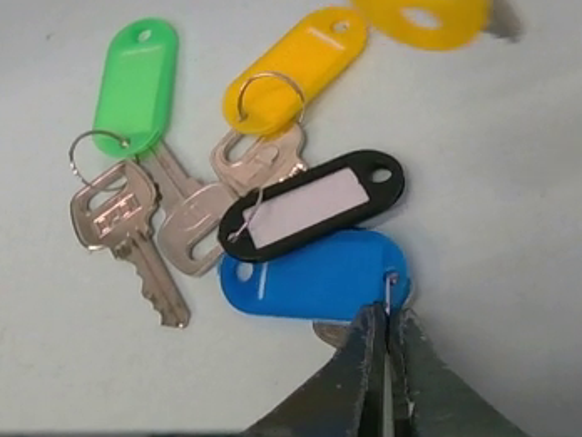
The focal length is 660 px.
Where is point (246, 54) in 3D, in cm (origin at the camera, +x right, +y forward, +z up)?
(-1.2, 19.9, 4.8)

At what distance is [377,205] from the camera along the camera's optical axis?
0.526ft

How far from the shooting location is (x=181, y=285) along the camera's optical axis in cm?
17.5

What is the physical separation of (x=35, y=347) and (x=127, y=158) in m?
0.06

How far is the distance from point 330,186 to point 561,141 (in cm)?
5.9

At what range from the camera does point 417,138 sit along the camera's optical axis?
0.17 m

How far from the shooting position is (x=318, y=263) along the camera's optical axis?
6.28 inches

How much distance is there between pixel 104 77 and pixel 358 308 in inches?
4.40

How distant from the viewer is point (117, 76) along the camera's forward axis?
0.20 metres

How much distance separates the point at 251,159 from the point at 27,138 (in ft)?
0.25

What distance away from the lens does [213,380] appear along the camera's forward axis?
0.531 feet

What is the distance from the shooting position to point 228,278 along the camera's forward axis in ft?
0.55

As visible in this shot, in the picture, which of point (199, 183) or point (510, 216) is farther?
point (199, 183)

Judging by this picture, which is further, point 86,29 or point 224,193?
point 86,29

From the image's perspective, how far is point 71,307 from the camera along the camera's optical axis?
0.18 m

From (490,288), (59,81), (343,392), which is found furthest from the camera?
(59,81)

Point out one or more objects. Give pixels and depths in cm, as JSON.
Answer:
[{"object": "blue-tagged key", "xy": [306, 282], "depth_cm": 15.8}]

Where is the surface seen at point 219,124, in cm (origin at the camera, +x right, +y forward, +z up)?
(-1.9, 19.1, 2.6)
